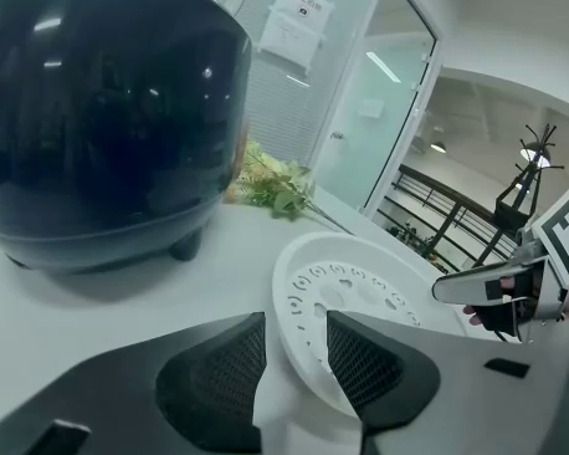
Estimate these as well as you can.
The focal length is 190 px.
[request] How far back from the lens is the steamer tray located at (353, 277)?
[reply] Roughly 21.8cm.
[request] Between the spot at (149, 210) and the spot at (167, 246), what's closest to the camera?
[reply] The spot at (149, 210).
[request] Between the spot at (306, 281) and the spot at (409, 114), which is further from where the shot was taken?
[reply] The spot at (409, 114).
